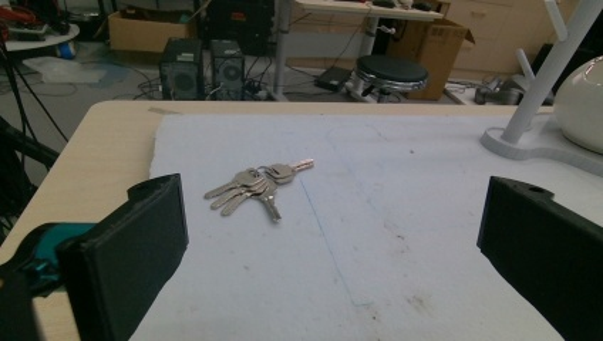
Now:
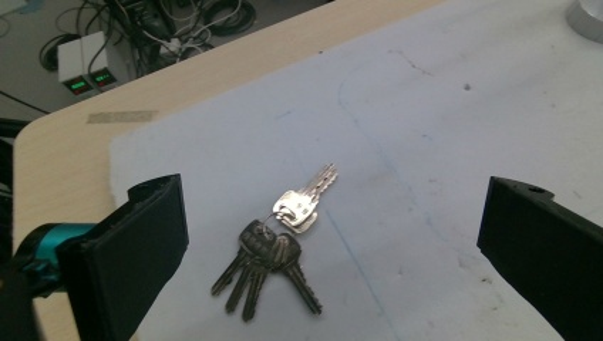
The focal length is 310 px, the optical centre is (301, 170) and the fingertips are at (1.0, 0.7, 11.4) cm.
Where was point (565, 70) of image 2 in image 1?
[475, 160]
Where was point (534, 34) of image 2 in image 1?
[459, 141]
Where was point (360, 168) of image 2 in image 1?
[330, 166]
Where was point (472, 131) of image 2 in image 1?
[410, 170]
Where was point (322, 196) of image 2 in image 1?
[299, 172]
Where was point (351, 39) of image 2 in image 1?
[344, 114]
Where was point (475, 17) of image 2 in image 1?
[425, 126]
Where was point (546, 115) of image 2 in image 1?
[459, 175]
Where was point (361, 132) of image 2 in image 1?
[336, 152]
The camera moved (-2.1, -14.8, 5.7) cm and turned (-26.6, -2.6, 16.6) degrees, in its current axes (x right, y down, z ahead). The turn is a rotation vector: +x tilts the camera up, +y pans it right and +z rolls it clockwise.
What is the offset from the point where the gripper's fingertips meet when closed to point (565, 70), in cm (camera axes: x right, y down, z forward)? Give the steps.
In image 1: (475, 160)
Lens distortion: small
Without the rotation = (475, 160) rotated by (26.6, 2.6, -16.6) degrees = (493, -66)
Disparity in y = -66 - 70 = -136 px
Pixels from centre = -66 - 170 = -236 px
Depth = (focal length * move down - pixels from centre * move ahead) / disparity = (310 * (-14.8) - (-236) * 5.7) / (-136) = (-4588 - (-1345.2)) / (-136) = -3242.8 / (-136) = 23.8 cm
Right of the camera ≈ 20.5 cm
Down from the camera ≈ -7.8 cm
Offset = (right, down, depth) - fingertips = (20.5, -7.8, 23.8) - (1.0, 0.7, 11.4) = (19.5, -8.5, 12.4) cm
Between the fingers? no
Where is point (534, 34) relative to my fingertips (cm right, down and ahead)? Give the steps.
In image 1: (459, 141)
Lens distortion: small
Without the rotation = (459, 141) rotated by (26.6, 2.6, -16.6) degrees = (472, -87)
Disparity in y = -87 - 34 = -121 px
Pixels from centre = -87 - 170 = -257 px
Depth = (focal length * move down - pixels from centre * move ahead) / disparity = (310 * (-14.8) - (-257) * 5.7) / (-121) = (-4588 - (-1464.9)) / (-121) = -3123.1 / (-121) = 25.8 cm
Right of the camera ≈ 19.5 cm
Down from the camera ≈ -11.5 cm
Offset = (right, down, depth) - fingertips = (19.5, -11.5, 25.8) - (1.0, 0.7, 11.4) = (18.5, -12.2, 14.4) cm
Between the fingers? no
